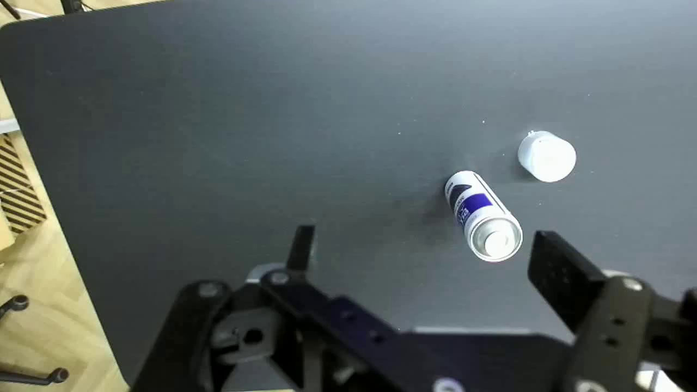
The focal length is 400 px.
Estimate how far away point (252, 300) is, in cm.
11.3
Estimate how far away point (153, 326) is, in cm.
74.1
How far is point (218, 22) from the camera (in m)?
0.55
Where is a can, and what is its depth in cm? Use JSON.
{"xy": [487, 222], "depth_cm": 46.1}
